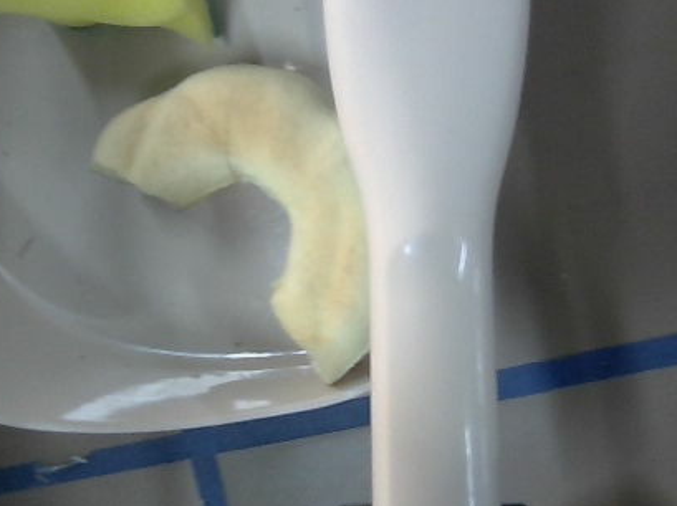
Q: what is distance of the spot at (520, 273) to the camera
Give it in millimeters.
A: About 237 millimeters
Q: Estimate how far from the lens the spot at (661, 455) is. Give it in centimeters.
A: About 23 centimeters
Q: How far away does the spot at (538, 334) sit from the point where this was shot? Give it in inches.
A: About 9 inches
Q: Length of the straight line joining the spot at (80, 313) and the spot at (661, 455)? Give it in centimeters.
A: About 20 centimeters
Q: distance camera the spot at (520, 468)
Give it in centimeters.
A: About 24 centimeters
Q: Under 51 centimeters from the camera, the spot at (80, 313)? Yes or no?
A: Yes
